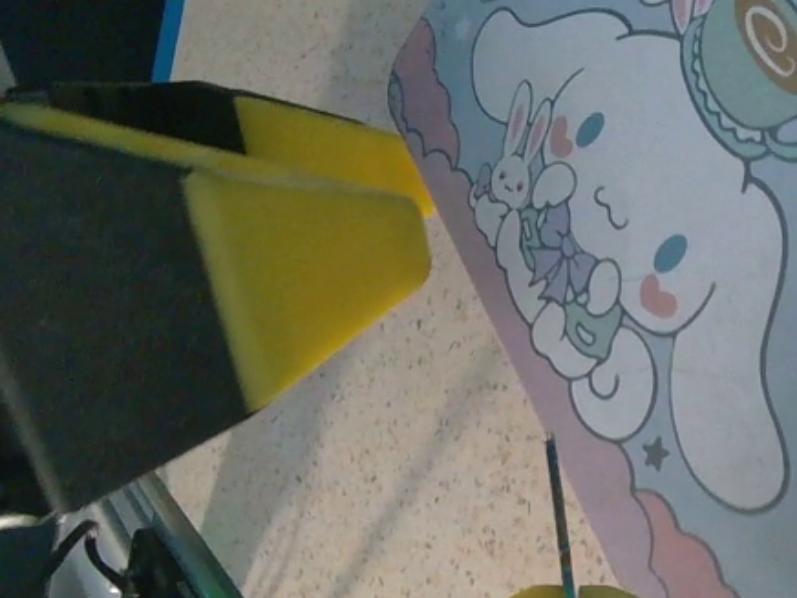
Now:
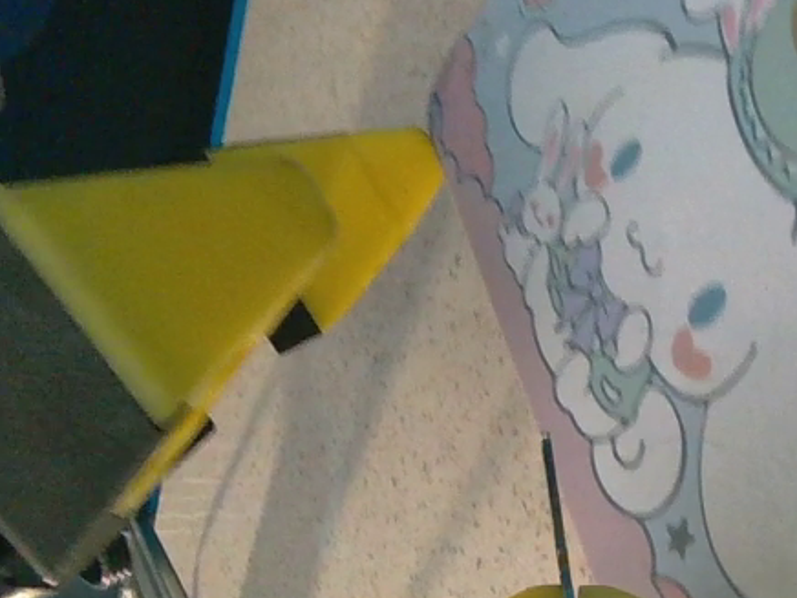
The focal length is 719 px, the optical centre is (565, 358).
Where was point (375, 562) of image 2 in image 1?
[394, 410]
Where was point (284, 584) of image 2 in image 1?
[277, 445]
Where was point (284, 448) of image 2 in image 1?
hidden
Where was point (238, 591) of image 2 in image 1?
[218, 459]
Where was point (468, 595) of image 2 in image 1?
[513, 431]
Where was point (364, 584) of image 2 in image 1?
[380, 434]
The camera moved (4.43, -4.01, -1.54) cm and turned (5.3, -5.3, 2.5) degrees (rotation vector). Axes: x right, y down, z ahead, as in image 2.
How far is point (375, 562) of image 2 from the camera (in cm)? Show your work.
Same point in image 1: (394, 410)
Lens distortion: small
Without the rotation = (394, 410) rotated by (-5.3, 5.3, -2.5) degrees = (465, 482)
Shift in x = 465 − 375 = 90 px
Pixels from centre = 465 − 565 = -100 px
Depth = (focal length × move right − pixels from centre × move ahead) ÷ shift = (719 × 4.43 − (-100) × (-1.54)) ÷ 90 = (3185.17 − 154) ÷ 90 = 3031.17 ÷ 90 = 33.7 cm
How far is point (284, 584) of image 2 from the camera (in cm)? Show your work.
Same point in image 1: (277, 445)
Lens distortion: small
Without the rotation = (277, 445) rotated by (-5.3, 5.3, -2.5) degrees = (353, 521)
Shift in x = 353 − 284 = 69 px
Pixels from centre = 353 − 565 = -212 px
Depth = (focal length × move right − pixels from centre × move ahead) ÷ shift = (719 × 4.43 − (-212) × (-1.54)) ÷ 69 = (3185.17 − 326.48) ÷ 69 = 2858.69 ÷ 69 = 41.4 cm
